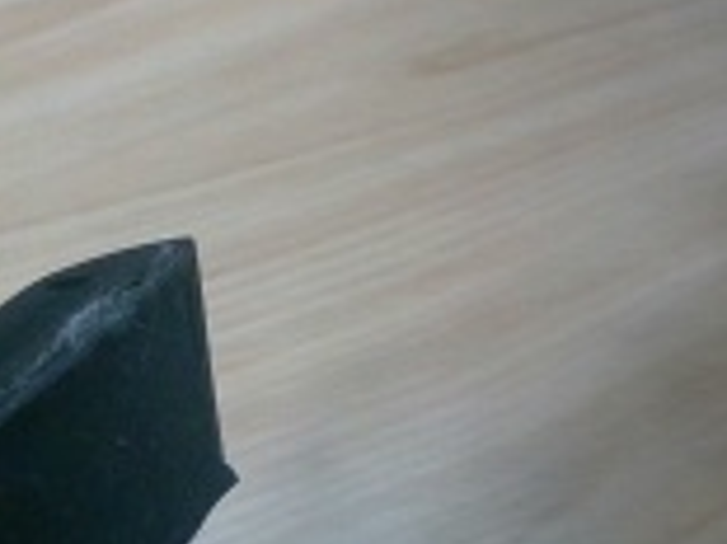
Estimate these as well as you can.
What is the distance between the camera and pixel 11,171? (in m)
0.202 m.
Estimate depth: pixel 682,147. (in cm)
17.7 cm.
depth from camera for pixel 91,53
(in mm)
219 mm.
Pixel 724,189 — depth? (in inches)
6.7 in.
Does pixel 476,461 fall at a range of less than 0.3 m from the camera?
Yep.
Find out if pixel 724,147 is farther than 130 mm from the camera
Yep.
